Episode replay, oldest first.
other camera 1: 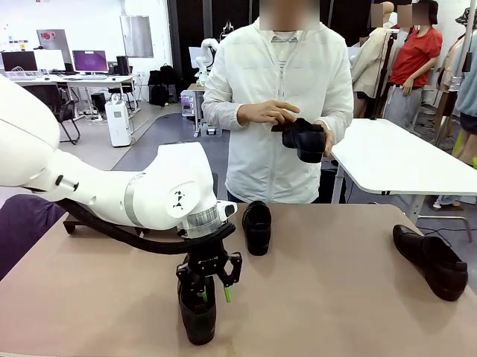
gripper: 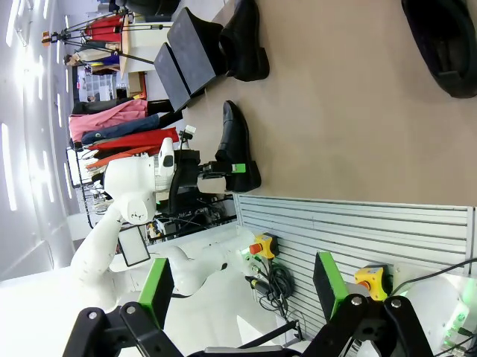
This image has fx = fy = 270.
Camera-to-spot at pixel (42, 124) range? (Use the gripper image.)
Looking through the camera, the spot at pixel (42, 124) is about 387 cm away.
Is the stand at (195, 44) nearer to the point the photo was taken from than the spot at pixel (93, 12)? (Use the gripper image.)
yes
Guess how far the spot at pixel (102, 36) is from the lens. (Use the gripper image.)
The distance from the camera to the spot at pixel (102, 36) is 325 cm.
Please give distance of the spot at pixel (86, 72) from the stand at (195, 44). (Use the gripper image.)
From the spot at pixel (86, 72) to the stand at (195, 44) it is 561 cm.
